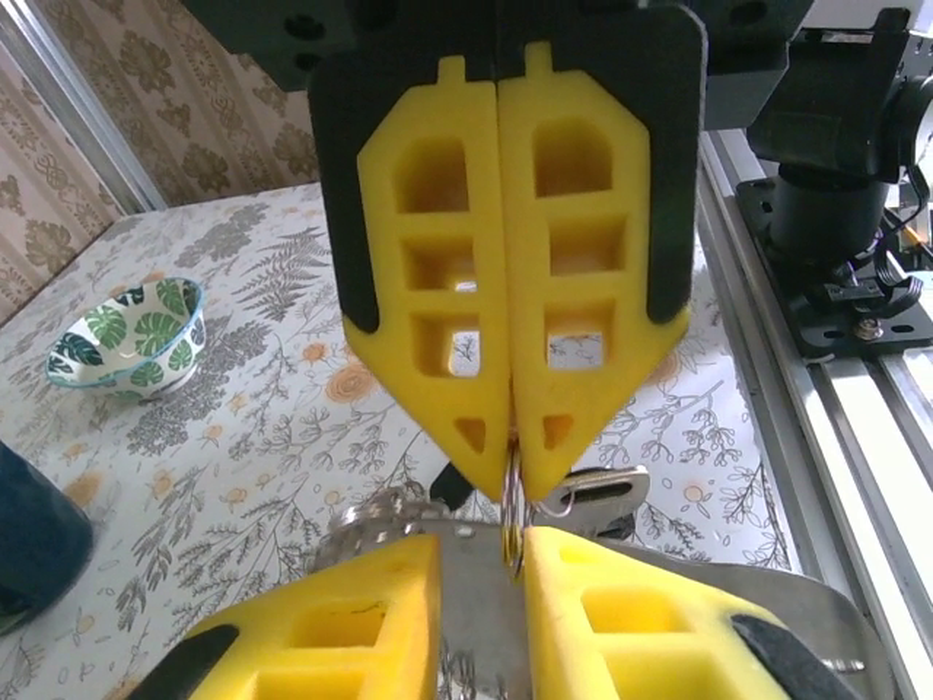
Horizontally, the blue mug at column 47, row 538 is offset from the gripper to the left.
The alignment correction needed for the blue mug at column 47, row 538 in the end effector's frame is 24.2 cm left and 16.2 cm down.
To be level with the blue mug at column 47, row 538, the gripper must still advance 16.9 cm.
